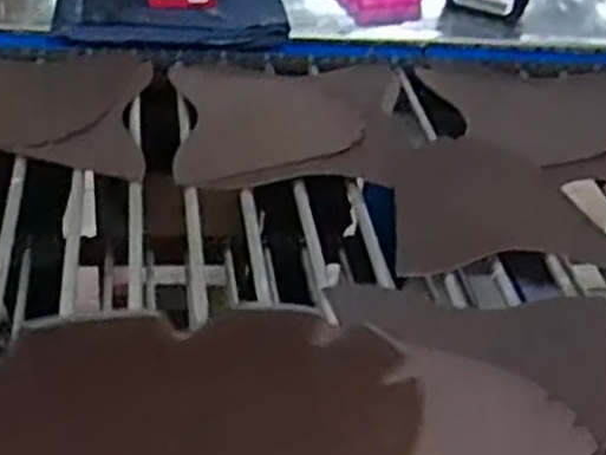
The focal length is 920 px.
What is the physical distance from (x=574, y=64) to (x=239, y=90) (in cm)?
45.9

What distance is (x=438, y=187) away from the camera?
0.971 meters

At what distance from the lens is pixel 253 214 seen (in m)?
0.903

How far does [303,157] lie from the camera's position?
38.37 inches

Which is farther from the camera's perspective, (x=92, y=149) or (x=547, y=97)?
(x=547, y=97)

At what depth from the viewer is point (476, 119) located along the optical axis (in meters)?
1.075

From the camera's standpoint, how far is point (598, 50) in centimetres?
125.3

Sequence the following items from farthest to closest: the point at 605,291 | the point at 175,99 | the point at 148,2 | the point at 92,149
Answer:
the point at 148,2
the point at 175,99
the point at 92,149
the point at 605,291

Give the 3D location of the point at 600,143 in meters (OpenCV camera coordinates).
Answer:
(0.334, -0.094, 1.051)

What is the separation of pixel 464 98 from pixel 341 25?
20.5cm

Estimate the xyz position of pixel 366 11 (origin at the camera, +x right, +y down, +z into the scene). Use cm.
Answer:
(8.7, -29.4, 125.7)

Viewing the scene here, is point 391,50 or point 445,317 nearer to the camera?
point 445,317

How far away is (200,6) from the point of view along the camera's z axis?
3.917 ft

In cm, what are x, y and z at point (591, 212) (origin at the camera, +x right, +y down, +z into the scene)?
(29.3, -1.6, 95.2)

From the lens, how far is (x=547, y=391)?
710mm

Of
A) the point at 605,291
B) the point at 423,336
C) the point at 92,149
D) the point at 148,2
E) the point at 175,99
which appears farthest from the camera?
the point at 148,2

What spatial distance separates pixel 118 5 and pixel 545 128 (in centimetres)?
55.2

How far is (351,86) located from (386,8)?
0.213m

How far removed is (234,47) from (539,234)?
458mm

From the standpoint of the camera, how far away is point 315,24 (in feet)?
3.909

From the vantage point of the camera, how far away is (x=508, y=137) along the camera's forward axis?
3.438 ft

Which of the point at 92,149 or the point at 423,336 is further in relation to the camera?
the point at 92,149

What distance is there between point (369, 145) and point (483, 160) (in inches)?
4.99
